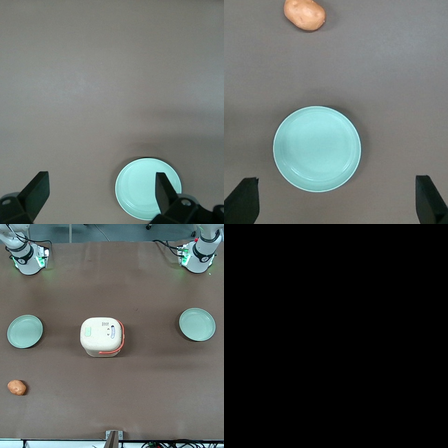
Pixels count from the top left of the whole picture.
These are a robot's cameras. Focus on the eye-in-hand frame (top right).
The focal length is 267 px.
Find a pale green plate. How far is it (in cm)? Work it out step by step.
Location: (317, 149)
Edge pixels: (273, 149), (360, 149)
Size in pixels = 360 - 273 = 87 px
Actual size ~ 19.9 cm
Depth = focal length * actual size / size in pixels = 267 * 19.9 / 87 = 61.1 cm
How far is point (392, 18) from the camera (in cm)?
61.0
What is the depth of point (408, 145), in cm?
62.6
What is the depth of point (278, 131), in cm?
59.7
